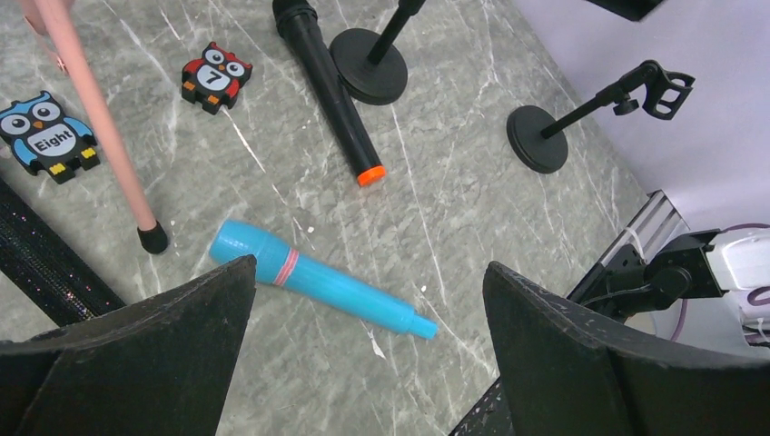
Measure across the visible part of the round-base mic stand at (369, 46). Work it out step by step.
Real size ≈ 9.1 cm
Edge pixels: (335, 39), (400, 53)
Size in the image = √((400 − 335)² + (53 − 39)²) = 66 px
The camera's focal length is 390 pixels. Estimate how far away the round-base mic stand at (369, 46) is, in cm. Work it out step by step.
Depth = focal length × real size ÷ size in the image = 390 × 9.1 ÷ 66 = 53.8 cm
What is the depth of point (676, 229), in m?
0.718
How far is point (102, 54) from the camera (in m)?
0.374
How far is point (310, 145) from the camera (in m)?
0.441
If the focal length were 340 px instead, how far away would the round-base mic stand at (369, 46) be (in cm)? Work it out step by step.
Depth = focal length × real size ÷ size in the image = 340 × 9.1 ÷ 66 = 46.9 cm
